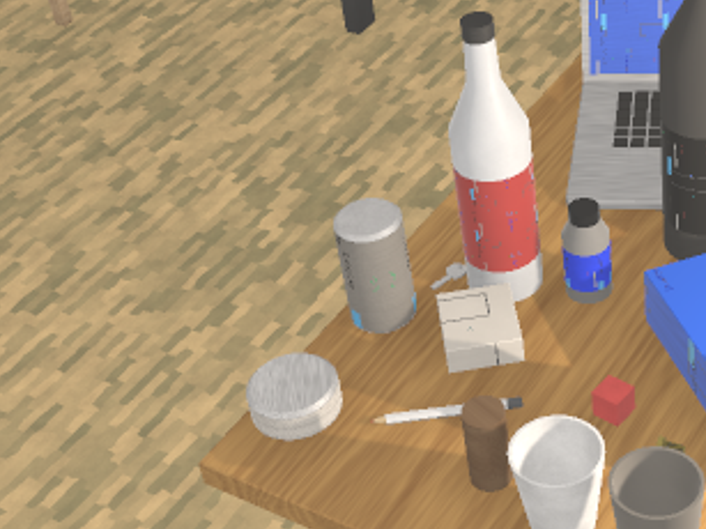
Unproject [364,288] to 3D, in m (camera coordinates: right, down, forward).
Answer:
(0.011, 0.023, 1.390)

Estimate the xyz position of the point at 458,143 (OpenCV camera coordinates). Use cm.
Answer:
(9.7, -11.1, 133.2)

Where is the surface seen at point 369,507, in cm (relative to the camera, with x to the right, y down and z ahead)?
(1.4, 20.7, 125.9)

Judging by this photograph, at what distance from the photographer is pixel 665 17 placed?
1.652 m

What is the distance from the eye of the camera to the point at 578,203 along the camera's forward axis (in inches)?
54.14

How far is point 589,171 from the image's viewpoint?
1562 mm

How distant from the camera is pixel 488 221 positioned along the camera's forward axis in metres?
1.372

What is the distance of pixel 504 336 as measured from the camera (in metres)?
1.355

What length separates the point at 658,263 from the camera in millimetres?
1446

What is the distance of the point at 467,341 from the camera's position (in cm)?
135.8

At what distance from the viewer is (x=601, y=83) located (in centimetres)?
169.1

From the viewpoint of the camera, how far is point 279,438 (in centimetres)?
133.1
